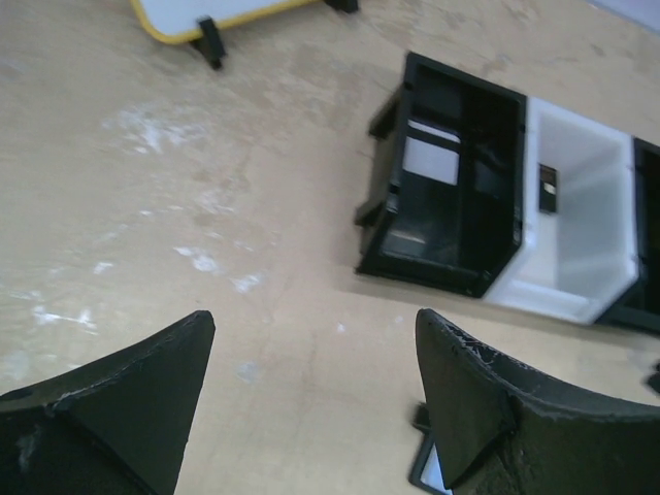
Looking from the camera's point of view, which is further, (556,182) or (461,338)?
(556,182)

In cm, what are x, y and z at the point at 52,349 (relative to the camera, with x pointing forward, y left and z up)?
(27.8, 19.8, -6.9)

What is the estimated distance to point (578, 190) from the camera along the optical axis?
41.5cm

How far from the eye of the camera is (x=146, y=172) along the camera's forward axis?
0.320 metres

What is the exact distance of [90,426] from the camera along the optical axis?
7.1 centimetres

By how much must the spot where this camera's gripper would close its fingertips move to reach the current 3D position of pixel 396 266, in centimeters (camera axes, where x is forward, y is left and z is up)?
(17.4, -5.7, 1.2)

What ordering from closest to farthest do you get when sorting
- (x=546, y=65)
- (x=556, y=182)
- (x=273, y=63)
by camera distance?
(x=273, y=63) < (x=556, y=182) < (x=546, y=65)

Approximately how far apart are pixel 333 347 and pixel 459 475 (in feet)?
0.793

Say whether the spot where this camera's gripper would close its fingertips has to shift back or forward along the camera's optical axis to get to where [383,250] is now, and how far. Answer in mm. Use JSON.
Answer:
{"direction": "forward", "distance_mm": 166}

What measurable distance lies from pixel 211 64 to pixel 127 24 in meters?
0.079

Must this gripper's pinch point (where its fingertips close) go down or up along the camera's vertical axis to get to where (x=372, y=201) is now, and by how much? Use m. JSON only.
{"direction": "up", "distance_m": 0.065}

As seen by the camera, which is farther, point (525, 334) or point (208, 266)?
point (525, 334)

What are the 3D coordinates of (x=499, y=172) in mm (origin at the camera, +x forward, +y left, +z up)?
(359, -148, 70)

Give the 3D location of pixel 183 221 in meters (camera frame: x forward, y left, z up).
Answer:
(0.321, 0.122, 0.024)

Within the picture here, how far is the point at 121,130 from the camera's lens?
32.0 cm

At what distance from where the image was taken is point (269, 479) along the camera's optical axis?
0.303 m

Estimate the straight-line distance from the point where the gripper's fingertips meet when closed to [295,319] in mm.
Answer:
188

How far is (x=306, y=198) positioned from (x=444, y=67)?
159 mm

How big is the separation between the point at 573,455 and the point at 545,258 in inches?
16.16

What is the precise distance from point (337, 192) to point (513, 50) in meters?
0.295

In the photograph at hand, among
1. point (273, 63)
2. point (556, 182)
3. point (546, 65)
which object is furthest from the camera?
point (546, 65)

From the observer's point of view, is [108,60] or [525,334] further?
[525,334]

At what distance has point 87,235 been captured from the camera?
0.298 metres

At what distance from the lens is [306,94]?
0.376 m

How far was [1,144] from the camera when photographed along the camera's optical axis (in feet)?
0.963

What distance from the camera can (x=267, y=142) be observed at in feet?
1.165

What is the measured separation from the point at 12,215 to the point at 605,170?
51.1 centimetres
